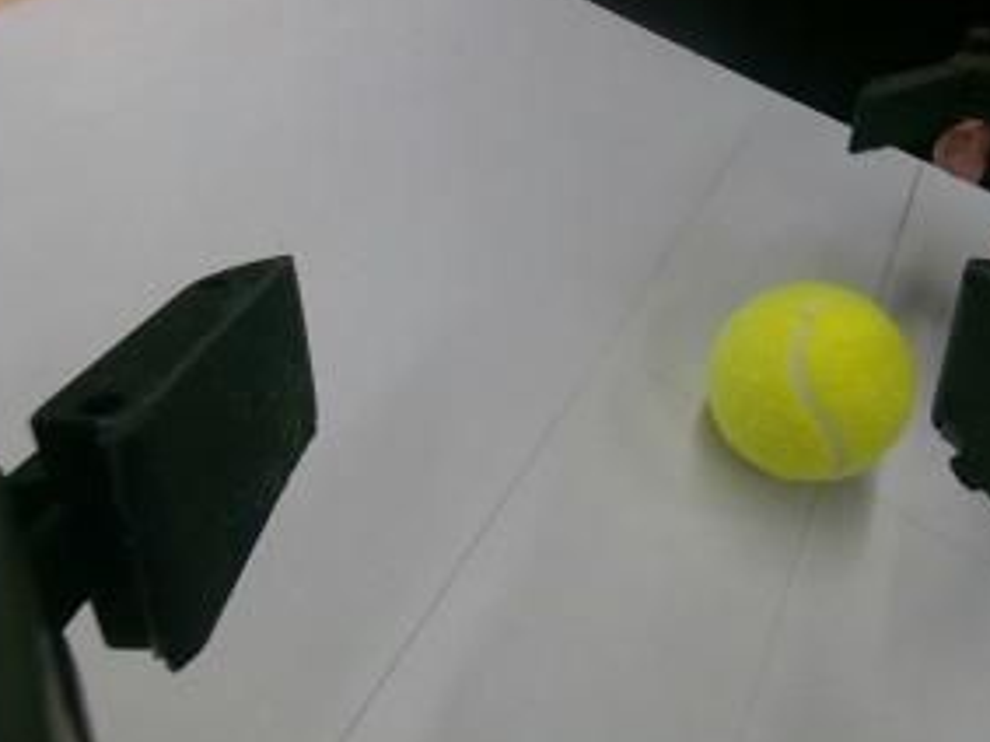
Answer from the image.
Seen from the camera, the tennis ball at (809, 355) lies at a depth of 8.9 in.
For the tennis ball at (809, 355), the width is 2.4 in.
